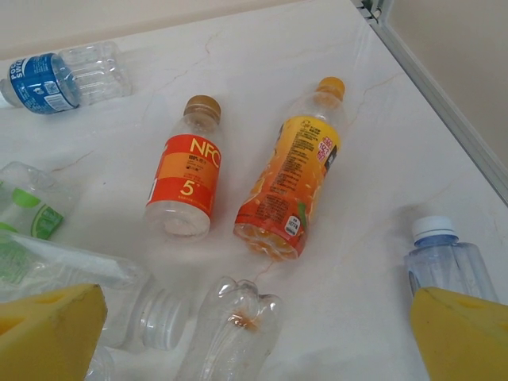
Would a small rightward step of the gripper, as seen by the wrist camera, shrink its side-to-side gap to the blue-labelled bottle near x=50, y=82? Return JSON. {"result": "no"}
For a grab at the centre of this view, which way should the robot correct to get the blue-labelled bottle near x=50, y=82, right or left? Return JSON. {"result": "left"}
